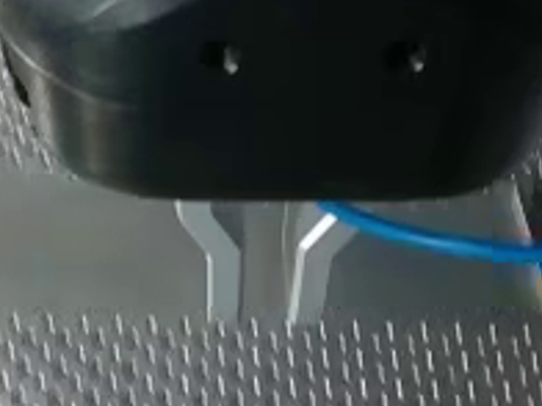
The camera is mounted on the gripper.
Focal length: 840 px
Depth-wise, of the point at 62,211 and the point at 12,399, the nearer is the point at 12,399.
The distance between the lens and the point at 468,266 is 53 centimeters.
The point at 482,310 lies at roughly 51 centimeters from the camera.
